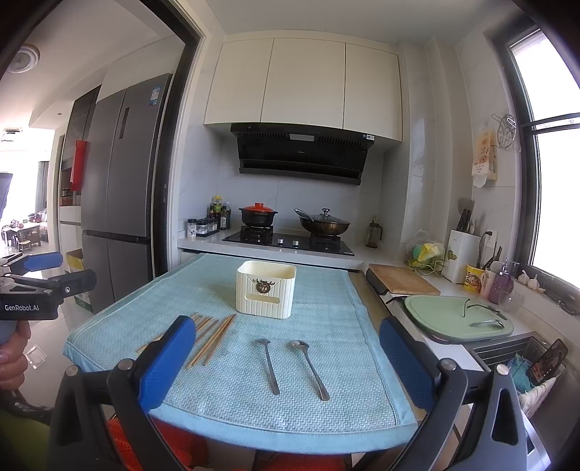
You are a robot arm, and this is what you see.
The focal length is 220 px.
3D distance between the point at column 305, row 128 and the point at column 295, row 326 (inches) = 43
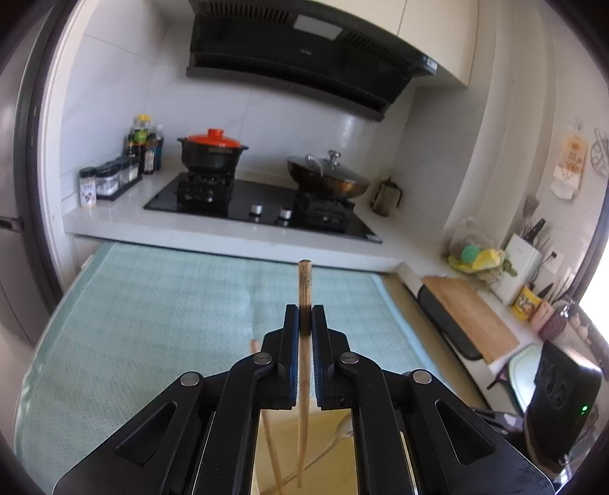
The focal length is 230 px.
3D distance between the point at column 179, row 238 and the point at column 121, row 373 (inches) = 14
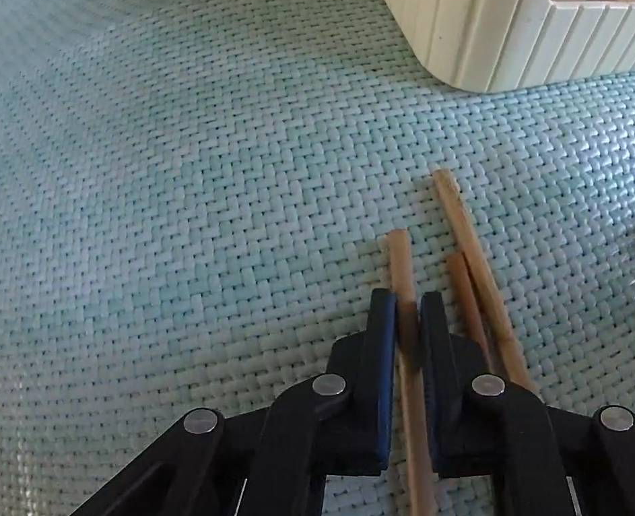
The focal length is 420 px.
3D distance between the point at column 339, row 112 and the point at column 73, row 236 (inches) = 5
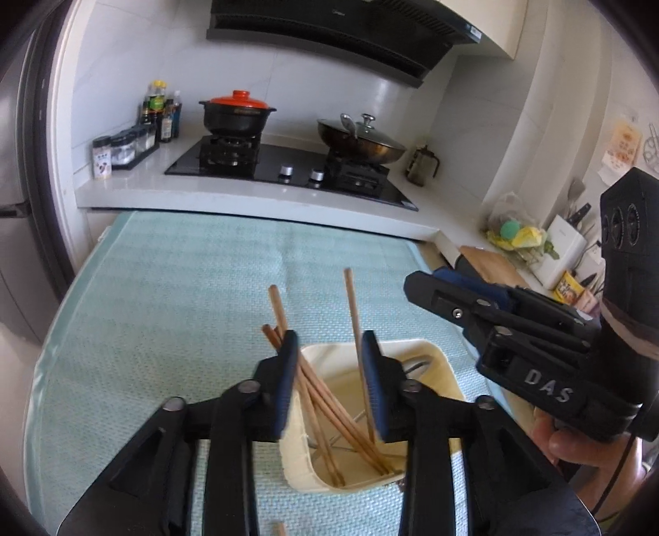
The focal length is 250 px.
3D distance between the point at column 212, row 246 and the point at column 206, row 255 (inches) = 1
